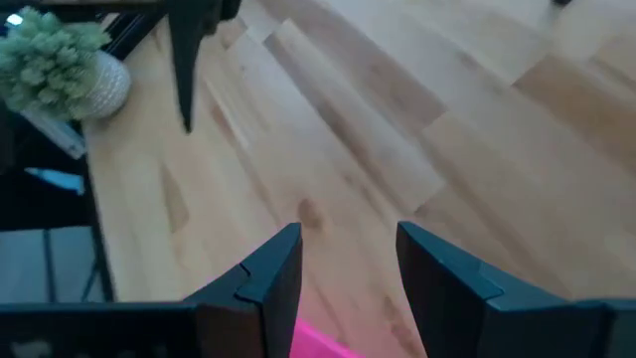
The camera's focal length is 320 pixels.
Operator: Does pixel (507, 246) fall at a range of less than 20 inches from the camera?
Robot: yep
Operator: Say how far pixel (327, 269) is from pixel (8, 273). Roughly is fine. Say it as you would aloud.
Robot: twenty-one inches
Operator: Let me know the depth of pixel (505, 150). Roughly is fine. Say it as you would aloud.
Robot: ten inches
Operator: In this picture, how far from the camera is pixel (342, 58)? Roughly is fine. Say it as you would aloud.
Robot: thirteen inches
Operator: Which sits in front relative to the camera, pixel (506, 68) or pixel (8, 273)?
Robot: pixel (506, 68)
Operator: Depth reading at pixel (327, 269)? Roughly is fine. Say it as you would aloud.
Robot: eleven inches
